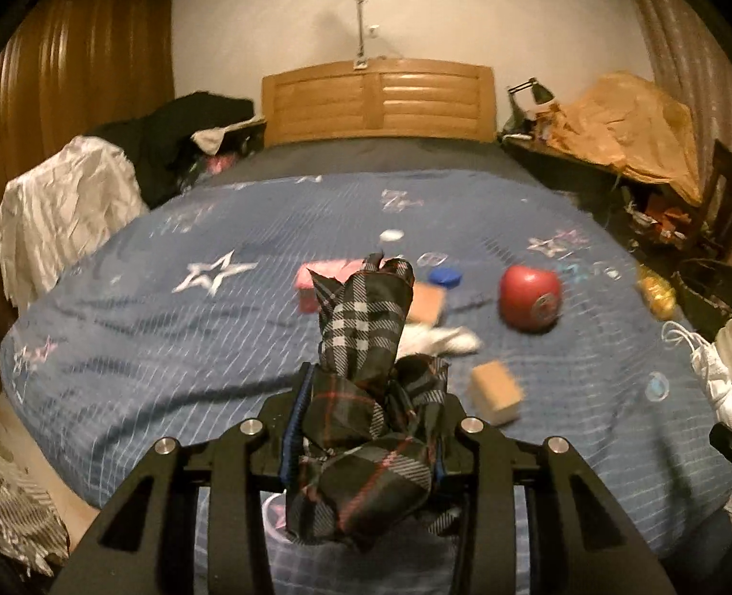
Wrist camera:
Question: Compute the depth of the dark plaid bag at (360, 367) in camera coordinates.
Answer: 0.102 m

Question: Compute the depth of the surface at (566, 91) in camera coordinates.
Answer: 1.232 m

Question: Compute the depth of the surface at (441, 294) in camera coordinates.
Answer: 0.303 m

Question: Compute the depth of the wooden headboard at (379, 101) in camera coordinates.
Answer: 1.525 m

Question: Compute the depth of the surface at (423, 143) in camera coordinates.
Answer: 1.416 m

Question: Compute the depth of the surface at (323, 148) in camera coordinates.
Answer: 1.431 m

